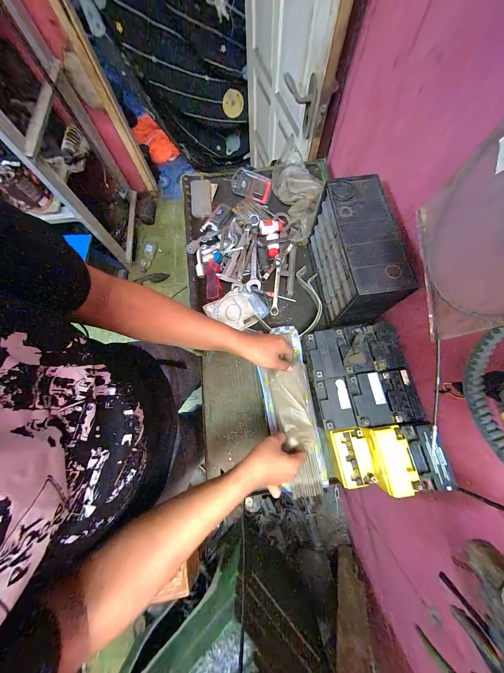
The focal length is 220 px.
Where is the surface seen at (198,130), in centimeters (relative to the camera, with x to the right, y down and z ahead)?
(-36.7, -140.8, 149.5)

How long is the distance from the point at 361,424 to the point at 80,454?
486 mm

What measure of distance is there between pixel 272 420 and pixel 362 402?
201mm

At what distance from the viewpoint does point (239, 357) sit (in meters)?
0.615

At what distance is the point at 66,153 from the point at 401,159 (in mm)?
1552

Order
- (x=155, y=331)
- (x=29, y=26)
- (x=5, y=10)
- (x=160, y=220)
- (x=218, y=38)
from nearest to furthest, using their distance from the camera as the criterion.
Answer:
(x=155, y=331) → (x=5, y=10) → (x=29, y=26) → (x=218, y=38) → (x=160, y=220)

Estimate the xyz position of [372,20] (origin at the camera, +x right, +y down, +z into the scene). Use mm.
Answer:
(268, -700, 485)

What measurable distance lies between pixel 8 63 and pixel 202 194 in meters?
1.026

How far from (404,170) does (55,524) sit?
105.5 centimetres

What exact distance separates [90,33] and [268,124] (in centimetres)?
99.1

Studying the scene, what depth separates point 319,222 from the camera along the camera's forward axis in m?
0.567

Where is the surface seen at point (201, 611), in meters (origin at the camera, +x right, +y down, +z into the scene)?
(-0.164, 0.897, 0.713)

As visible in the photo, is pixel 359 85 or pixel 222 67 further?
pixel 222 67

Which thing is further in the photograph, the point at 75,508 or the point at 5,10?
the point at 5,10

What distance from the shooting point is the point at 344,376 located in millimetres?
495

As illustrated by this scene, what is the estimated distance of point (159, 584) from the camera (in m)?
0.273

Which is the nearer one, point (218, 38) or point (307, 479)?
point (307, 479)

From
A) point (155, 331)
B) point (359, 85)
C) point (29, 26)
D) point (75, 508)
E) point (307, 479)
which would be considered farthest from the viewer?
point (29, 26)

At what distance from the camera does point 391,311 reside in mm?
500

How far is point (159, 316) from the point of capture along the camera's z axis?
36.1cm

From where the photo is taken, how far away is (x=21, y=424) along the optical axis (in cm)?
20.3

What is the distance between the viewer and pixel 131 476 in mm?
310

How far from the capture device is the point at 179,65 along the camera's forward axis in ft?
4.036
